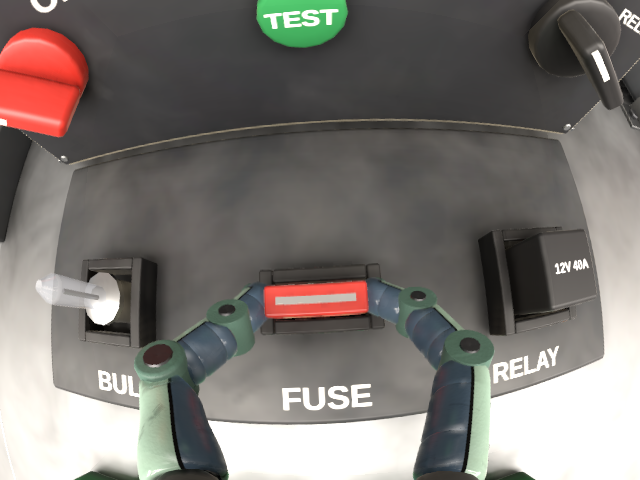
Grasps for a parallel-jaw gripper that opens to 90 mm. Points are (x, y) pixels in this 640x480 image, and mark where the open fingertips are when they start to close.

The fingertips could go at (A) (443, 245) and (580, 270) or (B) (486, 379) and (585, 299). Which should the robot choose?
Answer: A

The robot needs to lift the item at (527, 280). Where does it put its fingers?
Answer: [[519, 211], [534, 351]]

